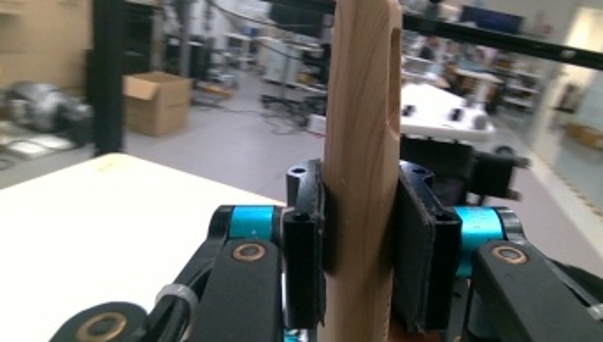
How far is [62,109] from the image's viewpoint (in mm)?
2258

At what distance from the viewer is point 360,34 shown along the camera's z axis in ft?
0.269

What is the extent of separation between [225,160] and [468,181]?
2.363 meters

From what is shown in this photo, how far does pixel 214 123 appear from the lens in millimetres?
3139

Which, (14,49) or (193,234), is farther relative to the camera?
(14,49)

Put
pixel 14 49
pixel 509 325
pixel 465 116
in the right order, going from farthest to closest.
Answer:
1. pixel 14 49
2. pixel 465 116
3. pixel 509 325

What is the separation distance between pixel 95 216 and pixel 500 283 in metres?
0.561

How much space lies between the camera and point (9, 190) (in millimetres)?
552

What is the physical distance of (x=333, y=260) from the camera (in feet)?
0.296

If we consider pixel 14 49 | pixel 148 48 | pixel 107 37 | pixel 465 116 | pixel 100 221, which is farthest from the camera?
pixel 148 48

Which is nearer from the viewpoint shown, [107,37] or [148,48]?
[107,37]

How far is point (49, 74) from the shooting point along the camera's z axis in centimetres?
268.9

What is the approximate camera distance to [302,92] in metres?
4.089

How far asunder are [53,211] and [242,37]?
4250 millimetres

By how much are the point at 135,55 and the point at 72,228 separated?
3.314 m

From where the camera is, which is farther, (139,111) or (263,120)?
(263,120)

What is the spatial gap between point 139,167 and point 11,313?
361 mm

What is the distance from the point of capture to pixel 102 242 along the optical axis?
47.6cm

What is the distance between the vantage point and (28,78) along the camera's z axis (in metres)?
2.550

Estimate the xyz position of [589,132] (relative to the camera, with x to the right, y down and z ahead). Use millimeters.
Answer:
(3425, -460, 4331)

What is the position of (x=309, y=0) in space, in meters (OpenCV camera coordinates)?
(0.023, -0.478, 1.071)

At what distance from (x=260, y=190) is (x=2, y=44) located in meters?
1.781

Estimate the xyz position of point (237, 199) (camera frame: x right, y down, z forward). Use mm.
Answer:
(-107, 47, 650)
